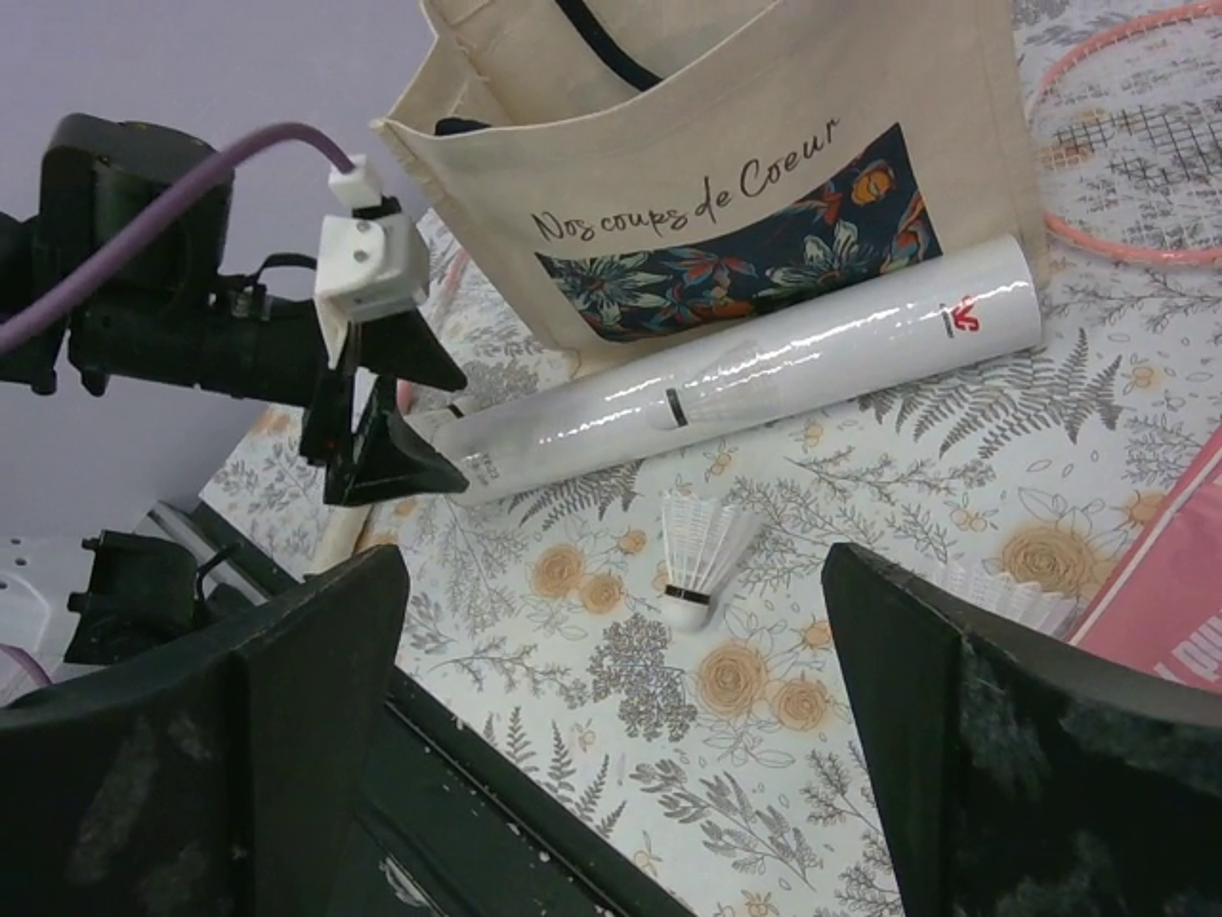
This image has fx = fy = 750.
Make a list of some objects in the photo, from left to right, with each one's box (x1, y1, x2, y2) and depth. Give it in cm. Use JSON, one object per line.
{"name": "beige canvas tote bag", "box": [374, 0, 1046, 373], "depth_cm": 36.0}
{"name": "white shuttlecock tube", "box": [433, 237, 1043, 504], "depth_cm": 40.8}
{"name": "white shuttlecock", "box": [647, 340, 775, 430], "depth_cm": 45.4}
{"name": "white shuttlecock", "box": [661, 491, 760, 630], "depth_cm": 41.9}
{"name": "pink badminton racket", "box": [1027, 0, 1222, 267], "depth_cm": 48.7}
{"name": "pink racket cover", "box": [1069, 430, 1222, 693], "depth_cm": 32.5}

